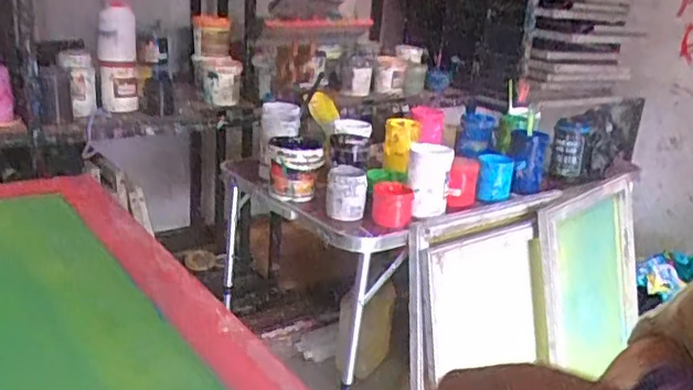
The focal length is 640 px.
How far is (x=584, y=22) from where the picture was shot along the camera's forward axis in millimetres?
2346

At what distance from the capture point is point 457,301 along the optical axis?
4.996 feet

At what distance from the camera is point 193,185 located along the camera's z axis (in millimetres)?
1669

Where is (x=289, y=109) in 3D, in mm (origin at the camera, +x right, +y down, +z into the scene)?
(-151, -228, 1699)

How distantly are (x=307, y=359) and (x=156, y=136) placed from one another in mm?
874

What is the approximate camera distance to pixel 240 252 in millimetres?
1830

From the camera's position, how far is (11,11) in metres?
1.374

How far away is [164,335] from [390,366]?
4.453 feet

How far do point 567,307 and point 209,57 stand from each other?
49.87 inches

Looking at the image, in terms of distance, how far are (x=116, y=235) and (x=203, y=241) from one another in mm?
1537

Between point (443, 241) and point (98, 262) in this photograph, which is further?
point (443, 241)

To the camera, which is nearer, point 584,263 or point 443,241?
point 443,241

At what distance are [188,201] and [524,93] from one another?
1225mm

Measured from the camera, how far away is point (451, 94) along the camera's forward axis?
2597mm

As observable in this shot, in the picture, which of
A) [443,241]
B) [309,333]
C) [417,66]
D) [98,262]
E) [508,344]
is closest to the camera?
[98,262]

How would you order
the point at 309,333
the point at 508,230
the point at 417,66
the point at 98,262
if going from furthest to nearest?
the point at 417,66 → the point at 309,333 → the point at 508,230 → the point at 98,262

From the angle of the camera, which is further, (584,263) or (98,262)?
(584,263)

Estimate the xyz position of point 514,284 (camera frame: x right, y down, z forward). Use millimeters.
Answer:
(429, 229, 1625)

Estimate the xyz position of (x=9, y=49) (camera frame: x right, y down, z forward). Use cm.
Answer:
(-74.8, -32.5, 141.6)

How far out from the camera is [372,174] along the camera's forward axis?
139.9 cm

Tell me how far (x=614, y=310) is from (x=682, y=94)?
126.7 cm

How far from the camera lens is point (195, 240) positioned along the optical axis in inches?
79.75

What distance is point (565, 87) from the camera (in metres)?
2.438
